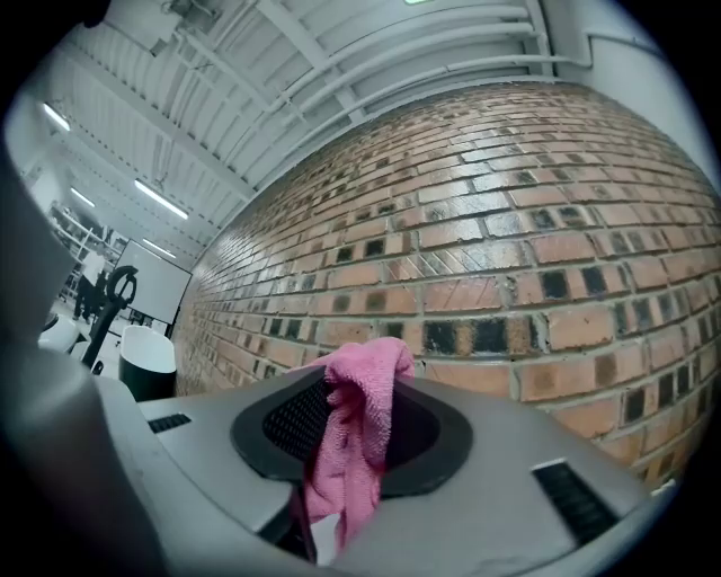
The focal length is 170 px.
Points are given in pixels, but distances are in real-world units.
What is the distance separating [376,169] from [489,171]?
13.51 inches

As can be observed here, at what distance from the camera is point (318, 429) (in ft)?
0.28

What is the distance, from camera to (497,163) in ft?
0.88

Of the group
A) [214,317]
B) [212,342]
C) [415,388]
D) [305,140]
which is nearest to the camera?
[415,388]

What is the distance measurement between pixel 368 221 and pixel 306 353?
0.33 meters

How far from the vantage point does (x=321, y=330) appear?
0.34 metres

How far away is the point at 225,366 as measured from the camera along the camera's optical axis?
503 mm

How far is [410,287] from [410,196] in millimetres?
234

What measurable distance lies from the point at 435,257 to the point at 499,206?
6.35 inches

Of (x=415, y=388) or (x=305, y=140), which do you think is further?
(x=305, y=140)

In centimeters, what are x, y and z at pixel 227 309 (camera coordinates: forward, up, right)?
(69.3, -11.2, -61.7)

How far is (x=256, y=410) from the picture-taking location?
5.3 cm

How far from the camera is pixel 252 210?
4.374 ft

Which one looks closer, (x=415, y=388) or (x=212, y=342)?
(x=415, y=388)

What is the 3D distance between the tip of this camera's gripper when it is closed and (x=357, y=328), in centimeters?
19.2

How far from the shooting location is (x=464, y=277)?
0.768ft

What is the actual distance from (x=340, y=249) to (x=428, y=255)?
212mm

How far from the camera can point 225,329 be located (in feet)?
2.02

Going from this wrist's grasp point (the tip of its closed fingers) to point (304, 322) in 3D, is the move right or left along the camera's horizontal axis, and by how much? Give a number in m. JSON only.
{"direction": "left", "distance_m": 0.111}

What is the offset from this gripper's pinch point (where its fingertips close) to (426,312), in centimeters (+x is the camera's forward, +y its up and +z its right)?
(13.9, 1.2, 11.3)

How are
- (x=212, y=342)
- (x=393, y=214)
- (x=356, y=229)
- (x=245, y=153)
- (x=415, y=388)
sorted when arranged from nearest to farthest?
(x=415, y=388) → (x=393, y=214) → (x=356, y=229) → (x=212, y=342) → (x=245, y=153)

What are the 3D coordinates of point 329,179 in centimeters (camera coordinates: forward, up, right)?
(65.2, 45.3, -11.5)

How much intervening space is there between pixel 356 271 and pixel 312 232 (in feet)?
0.85

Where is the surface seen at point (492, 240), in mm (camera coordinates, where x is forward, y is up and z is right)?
(228, 73, 221)

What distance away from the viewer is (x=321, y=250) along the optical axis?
1.488 ft

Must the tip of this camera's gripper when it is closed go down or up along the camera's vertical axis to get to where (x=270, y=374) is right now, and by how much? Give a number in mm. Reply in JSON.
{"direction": "down", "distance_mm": 165}
